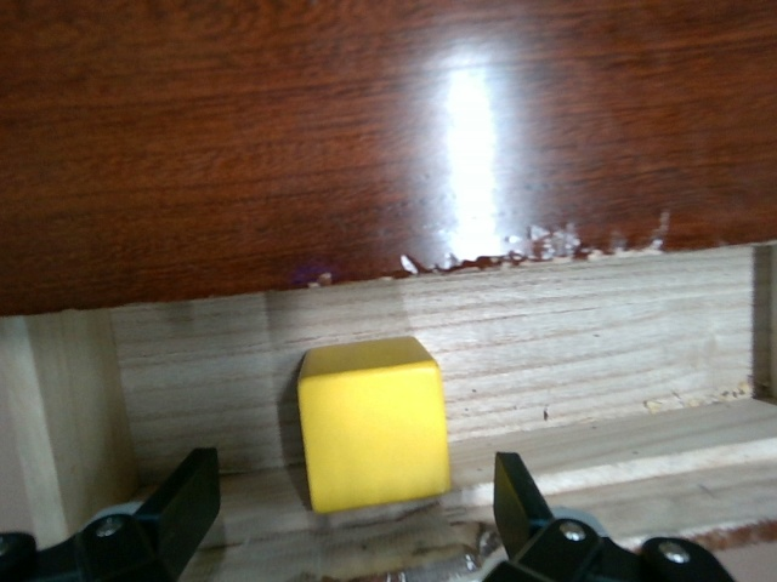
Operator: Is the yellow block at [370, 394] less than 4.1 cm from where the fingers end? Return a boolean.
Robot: true
